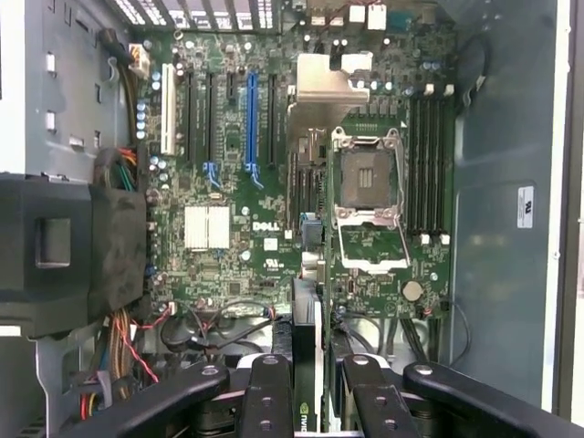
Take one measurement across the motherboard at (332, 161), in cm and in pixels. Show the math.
Actual size ≈ 30.4 cm
Edge pixels: (149, 157), (451, 164)
Apparent size = √((451 - 149)² + (164 - 157)²) = 302 px
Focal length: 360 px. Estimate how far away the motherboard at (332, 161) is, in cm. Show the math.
Distance = focal length · actual size / apparent size = 360 · 30.4 / 302 = 36.2 cm
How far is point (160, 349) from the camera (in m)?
0.352
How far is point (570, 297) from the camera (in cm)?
22.1
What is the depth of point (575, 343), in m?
0.222
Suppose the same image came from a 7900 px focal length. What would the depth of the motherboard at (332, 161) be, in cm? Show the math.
Distance = focal length · actual size / apparent size = 7900 · 30.4 / 302 = 795.2 cm
